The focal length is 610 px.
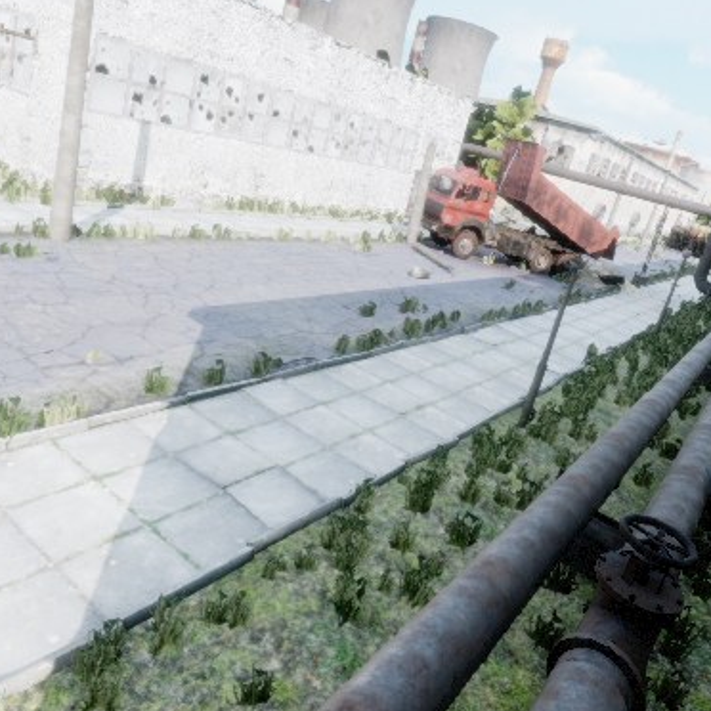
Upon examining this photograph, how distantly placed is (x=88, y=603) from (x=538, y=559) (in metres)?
4.05

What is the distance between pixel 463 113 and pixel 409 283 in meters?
22.3

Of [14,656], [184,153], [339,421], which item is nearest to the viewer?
[14,656]

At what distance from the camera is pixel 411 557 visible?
732 cm

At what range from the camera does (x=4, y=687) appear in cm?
481

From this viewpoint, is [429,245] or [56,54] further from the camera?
[429,245]

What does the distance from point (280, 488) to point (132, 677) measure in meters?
2.98

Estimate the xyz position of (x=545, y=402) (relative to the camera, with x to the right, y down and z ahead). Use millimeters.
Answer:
(4177, 978, 13086)

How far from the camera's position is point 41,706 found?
488 cm

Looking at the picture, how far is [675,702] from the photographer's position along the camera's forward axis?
5.96 metres

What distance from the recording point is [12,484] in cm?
704

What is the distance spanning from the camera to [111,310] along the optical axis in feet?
40.2

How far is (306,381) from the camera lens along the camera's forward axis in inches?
443

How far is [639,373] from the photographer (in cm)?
1586

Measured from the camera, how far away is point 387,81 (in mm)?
30976

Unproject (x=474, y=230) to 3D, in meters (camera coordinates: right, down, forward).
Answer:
(5.66, -5.91, 27.80)

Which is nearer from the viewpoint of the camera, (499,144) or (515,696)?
(515,696)

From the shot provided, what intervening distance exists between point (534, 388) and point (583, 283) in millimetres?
20741

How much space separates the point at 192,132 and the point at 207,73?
23.6m

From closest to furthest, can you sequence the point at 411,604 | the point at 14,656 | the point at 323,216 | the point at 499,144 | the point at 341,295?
1. the point at 14,656
2. the point at 411,604
3. the point at 341,295
4. the point at 323,216
5. the point at 499,144

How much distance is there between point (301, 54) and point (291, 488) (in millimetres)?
23354

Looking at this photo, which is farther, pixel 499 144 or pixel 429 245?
pixel 499 144

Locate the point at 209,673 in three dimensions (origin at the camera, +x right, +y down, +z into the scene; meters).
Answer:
(-1.18, 2.61, 5.39)
